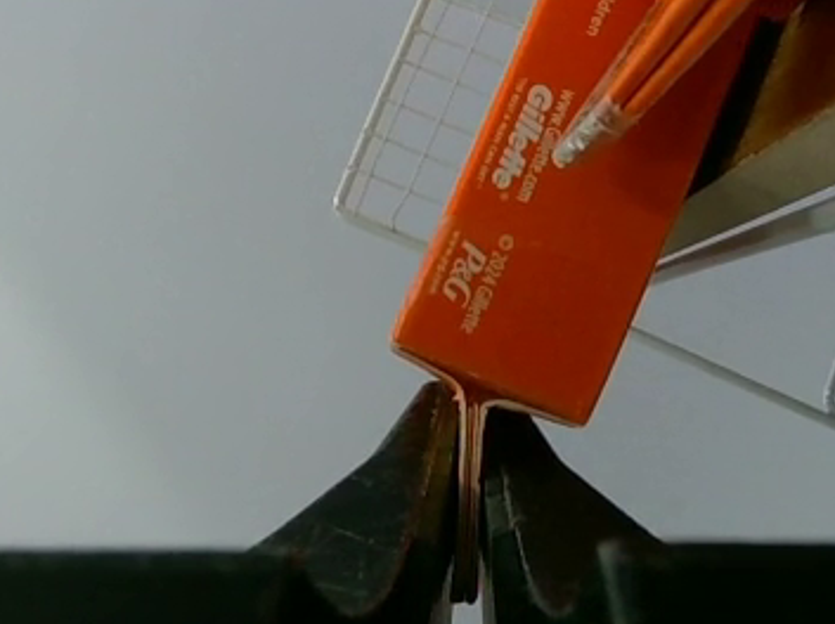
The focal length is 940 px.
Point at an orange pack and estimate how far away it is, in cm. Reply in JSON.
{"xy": [540, 258], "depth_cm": 11.2}
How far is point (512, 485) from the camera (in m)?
0.096
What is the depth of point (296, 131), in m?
0.735
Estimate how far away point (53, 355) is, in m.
0.738
